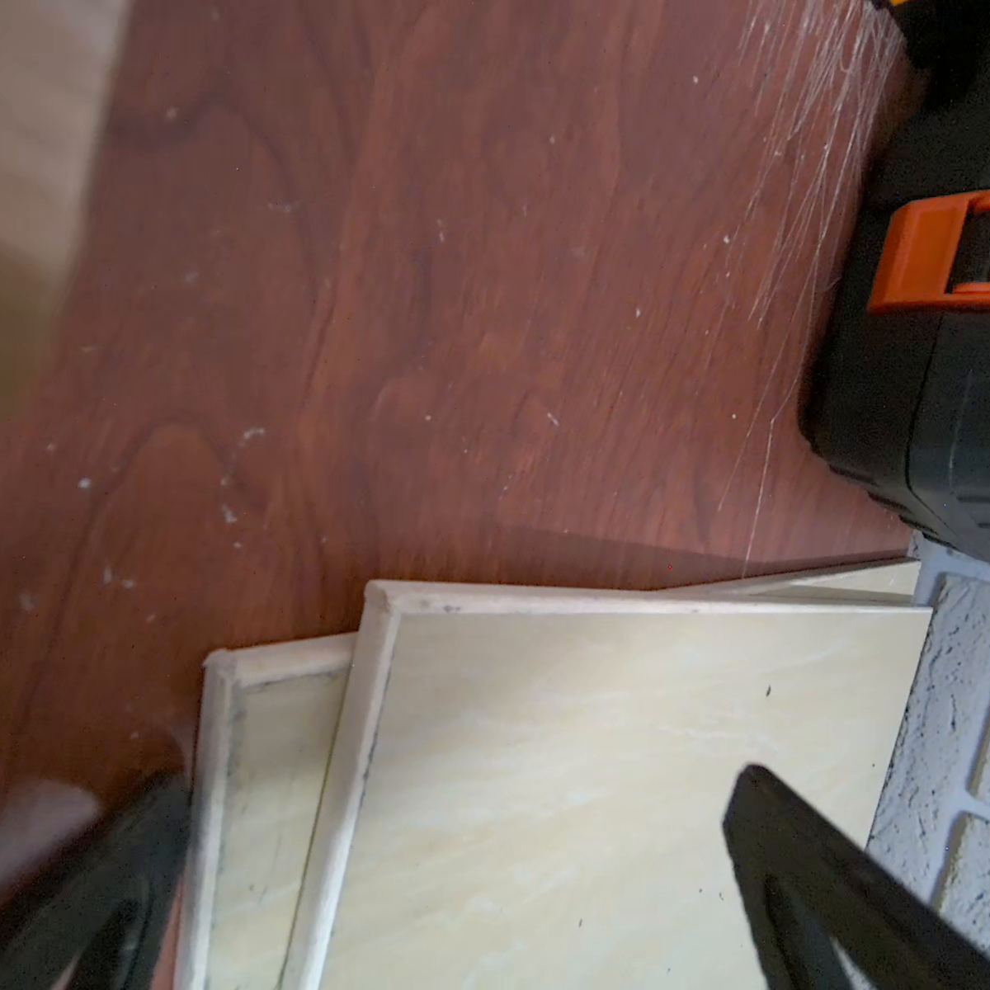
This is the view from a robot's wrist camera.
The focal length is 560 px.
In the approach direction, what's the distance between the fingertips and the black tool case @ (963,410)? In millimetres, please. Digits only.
127
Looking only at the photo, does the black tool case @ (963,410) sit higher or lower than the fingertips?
higher
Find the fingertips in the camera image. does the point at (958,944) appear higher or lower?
lower
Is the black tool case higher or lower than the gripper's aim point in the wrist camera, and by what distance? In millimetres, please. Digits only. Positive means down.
-22
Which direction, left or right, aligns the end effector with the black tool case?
right
